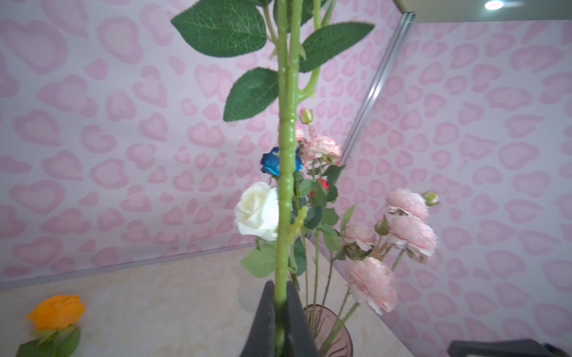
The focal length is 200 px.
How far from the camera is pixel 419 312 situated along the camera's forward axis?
2.234ft

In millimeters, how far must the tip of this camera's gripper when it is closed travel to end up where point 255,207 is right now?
102

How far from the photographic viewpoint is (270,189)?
0.201 metres

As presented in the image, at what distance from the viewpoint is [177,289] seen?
21.14 inches

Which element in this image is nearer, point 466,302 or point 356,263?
point 356,263

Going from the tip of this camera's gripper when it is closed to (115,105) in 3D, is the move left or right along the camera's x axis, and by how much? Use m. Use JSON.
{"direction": "left", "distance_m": 0.335}

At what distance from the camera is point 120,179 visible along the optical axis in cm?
47.3

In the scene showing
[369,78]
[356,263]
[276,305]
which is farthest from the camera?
[369,78]

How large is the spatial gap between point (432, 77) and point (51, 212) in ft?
3.672

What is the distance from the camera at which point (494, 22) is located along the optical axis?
58.5 cm

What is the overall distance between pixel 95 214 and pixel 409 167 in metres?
0.952

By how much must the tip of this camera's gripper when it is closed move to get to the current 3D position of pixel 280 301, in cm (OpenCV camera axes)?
(0.2, -0.5, -1.5)

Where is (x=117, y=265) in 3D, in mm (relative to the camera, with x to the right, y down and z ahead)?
(-440, 223, 547)

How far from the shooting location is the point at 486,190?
22.80 inches

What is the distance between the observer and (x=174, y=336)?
0.444 metres

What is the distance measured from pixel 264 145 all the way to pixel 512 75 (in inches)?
28.55

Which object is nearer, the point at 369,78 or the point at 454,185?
the point at 454,185

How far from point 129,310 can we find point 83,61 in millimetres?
489

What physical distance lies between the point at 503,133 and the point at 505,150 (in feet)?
0.146

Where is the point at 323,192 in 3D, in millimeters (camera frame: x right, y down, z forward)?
(76, 24, 343)

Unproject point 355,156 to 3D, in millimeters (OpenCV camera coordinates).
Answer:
(339, -89, 880)

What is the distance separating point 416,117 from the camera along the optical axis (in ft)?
2.343

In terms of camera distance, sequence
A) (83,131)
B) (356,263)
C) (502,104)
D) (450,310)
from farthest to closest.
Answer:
1. (450,310)
2. (502,104)
3. (83,131)
4. (356,263)

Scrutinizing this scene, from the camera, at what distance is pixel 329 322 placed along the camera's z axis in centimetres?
37.7

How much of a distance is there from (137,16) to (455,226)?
0.958 metres

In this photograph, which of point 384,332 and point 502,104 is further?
point 384,332

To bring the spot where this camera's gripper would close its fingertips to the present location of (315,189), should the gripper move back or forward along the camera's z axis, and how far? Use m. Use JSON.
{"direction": "forward", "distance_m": 0.259}
